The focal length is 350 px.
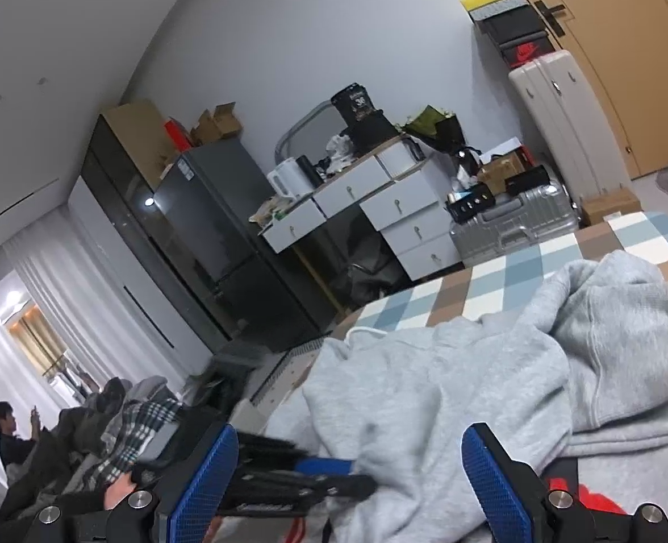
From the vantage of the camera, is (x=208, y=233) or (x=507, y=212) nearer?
(x=507, y=212)

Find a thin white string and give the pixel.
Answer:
(357, 328)

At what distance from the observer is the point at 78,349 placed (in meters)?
2.535

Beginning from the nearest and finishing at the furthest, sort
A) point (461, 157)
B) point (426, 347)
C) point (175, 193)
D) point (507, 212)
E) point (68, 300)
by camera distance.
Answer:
point (426, 347), point (507, 212), point (461, 157), point (175, 193), point (68, 300)

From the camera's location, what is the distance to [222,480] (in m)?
0.088

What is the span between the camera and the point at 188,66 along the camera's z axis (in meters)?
1.997

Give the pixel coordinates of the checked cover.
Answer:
(643, 251)

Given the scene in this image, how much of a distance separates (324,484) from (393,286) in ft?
5.312

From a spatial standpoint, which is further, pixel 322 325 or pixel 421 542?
pixel 322 325

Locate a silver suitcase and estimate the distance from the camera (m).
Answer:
(516, 221), 1.080 m

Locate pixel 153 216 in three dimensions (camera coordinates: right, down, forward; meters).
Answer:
(-1.291, -0.441, 2.286)

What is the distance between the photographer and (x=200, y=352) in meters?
2.876

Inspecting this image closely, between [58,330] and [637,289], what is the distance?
11.716 ft

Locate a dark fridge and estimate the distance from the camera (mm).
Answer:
(208, 233), 2057 mm

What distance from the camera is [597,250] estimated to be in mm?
387

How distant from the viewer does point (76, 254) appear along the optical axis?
8.715ft

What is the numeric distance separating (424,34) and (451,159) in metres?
0.693

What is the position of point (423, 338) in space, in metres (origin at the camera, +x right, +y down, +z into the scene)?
(0.100, 0.073, 0.379)

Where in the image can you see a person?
(13, 438)

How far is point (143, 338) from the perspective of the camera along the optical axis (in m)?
2.962

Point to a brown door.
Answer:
[618, 52]

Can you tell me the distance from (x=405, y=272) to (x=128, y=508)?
170.3cm

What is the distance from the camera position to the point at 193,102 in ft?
6.993
